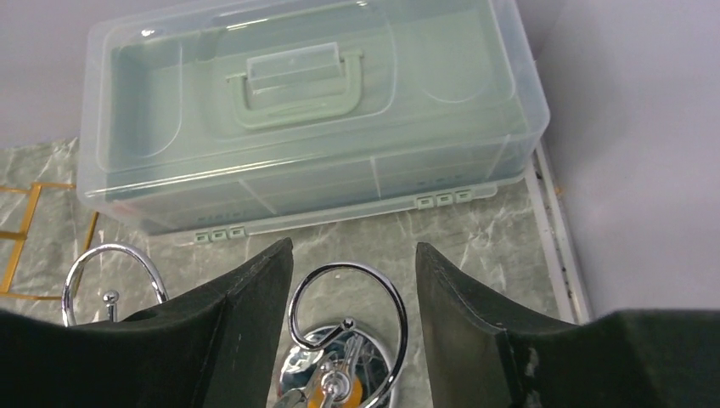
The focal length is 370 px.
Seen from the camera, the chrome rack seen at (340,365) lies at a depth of 439 millimetres.
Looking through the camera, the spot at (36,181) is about 560 millimetres away.
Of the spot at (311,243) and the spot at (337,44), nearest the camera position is the spot at (337,44).
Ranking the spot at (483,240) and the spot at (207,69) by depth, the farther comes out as the spot at (483,240).
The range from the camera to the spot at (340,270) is 482 millimetres.
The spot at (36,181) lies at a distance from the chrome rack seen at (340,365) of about 540 millimetres.
